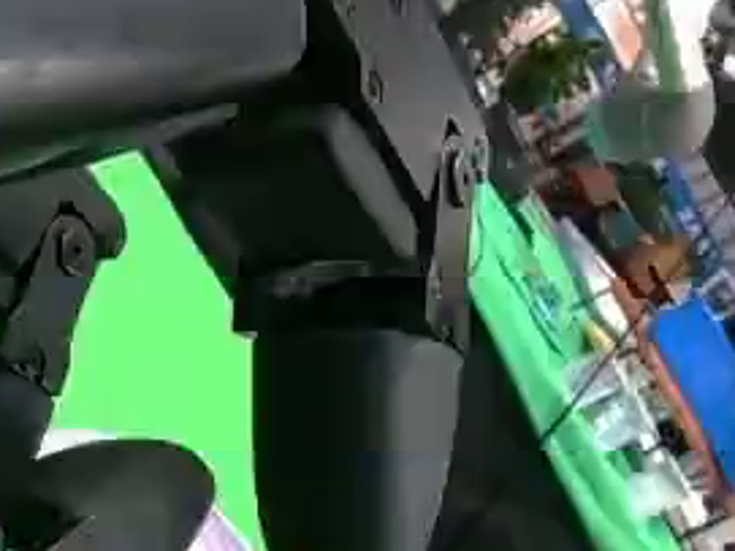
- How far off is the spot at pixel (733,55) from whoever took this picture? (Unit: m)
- Around 4.814 m.
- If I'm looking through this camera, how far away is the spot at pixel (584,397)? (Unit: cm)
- Around 115.5 cm.
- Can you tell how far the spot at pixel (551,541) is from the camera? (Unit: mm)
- Around 1132 mm.
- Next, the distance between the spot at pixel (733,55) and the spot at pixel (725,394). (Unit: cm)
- Around 393.0 cm.
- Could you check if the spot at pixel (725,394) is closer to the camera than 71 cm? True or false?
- False.
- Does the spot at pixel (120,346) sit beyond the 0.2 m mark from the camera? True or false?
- True.
